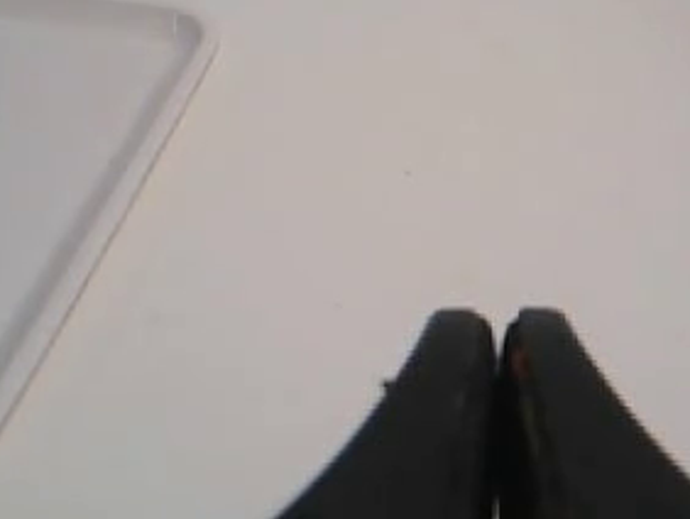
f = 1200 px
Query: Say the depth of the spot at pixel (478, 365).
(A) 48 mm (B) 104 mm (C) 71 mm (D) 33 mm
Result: B
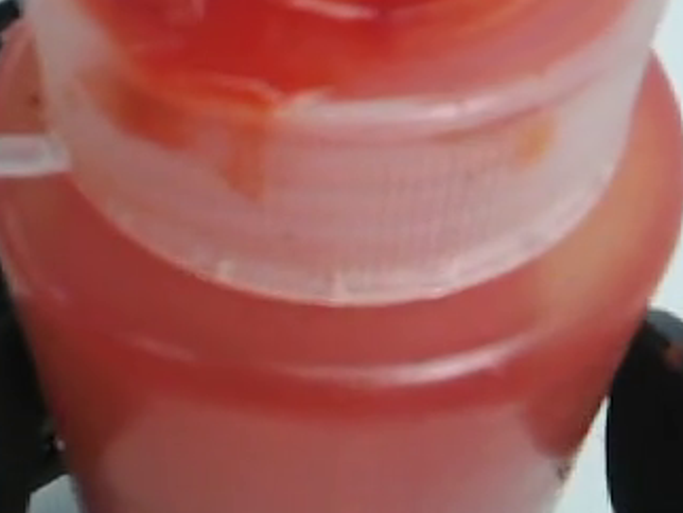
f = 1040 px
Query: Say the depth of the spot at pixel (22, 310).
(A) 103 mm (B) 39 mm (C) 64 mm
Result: A
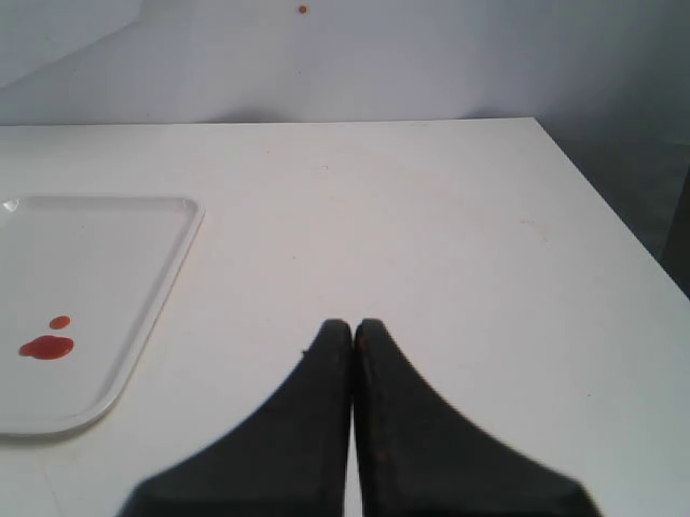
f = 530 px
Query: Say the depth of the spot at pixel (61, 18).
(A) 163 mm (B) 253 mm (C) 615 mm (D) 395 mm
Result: C
